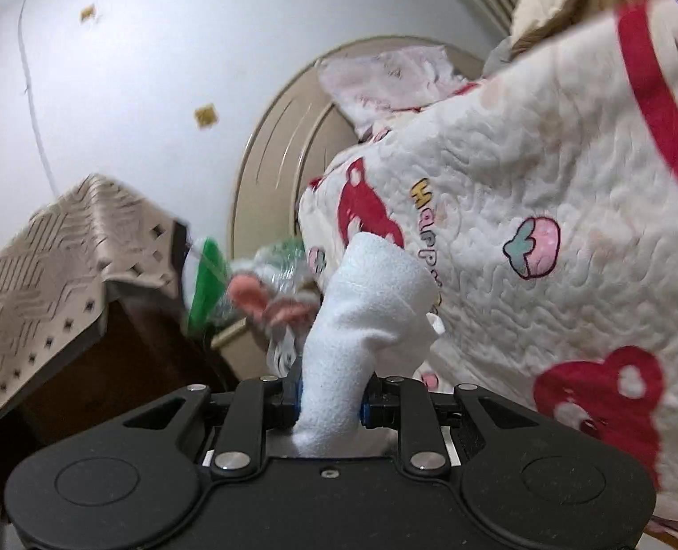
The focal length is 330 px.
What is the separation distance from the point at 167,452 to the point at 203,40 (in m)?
1.45

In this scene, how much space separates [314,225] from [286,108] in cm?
61.1

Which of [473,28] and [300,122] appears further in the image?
[473,28]

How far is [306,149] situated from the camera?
1046 mm

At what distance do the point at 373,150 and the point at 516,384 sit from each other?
0.39 m

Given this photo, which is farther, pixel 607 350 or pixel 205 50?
pixel 205 50

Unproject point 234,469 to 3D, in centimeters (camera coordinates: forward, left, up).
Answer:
(5.2, 2.0, -3.7)

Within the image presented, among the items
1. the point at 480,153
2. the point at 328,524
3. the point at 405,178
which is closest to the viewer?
the point at 328,524

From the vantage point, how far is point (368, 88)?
3.509ft

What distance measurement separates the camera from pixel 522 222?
280 mm

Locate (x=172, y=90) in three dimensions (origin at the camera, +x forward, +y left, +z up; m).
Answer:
(0.960, 0.595, 0.681)

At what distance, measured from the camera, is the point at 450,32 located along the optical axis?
1548 mm

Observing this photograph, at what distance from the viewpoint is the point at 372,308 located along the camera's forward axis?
106 mm

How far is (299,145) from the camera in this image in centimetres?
104.4

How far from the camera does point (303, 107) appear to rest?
106.0cm

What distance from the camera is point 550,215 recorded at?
0.25 m

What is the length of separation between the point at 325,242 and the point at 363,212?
15.8 cm

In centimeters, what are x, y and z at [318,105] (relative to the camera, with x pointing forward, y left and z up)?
(107.5, 6.8, 60.6)

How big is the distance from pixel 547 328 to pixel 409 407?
0.29 m

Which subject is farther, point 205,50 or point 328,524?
point 205,50

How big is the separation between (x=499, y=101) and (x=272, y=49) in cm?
122.7

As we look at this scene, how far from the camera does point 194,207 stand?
99.8cm

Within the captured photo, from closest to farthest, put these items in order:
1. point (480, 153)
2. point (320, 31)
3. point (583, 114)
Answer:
point (583, 114) < point (480, 153) < point (320, 31)
